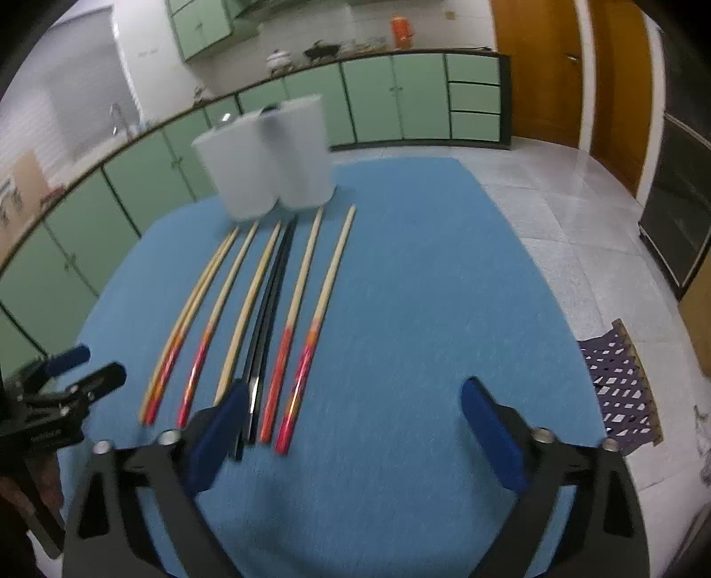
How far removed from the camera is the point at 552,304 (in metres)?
0.164

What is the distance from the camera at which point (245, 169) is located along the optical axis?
0.850ft

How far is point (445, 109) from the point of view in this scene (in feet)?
5.001

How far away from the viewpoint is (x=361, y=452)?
130 millimetres

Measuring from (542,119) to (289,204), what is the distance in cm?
278.9

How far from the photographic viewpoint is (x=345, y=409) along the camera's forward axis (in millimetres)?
148

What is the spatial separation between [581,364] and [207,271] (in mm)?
344

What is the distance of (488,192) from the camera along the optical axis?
122.4 cm

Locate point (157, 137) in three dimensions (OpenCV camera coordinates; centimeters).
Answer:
(-121.7, -101.8, 111.3)

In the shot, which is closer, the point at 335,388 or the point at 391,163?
the point at 335,388

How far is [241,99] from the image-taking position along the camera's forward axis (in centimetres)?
169.9

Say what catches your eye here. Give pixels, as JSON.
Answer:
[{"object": "woven seat", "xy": [622, 391]}]

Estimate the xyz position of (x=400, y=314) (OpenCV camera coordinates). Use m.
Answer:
(0.031, 0.008, 0.186)

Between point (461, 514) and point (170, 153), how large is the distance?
6.522 ft

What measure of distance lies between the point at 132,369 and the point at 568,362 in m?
0.364

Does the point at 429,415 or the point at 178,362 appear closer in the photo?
the point at 429,415

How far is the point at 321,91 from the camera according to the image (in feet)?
5.251

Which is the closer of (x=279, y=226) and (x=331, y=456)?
(x=331, y=456)
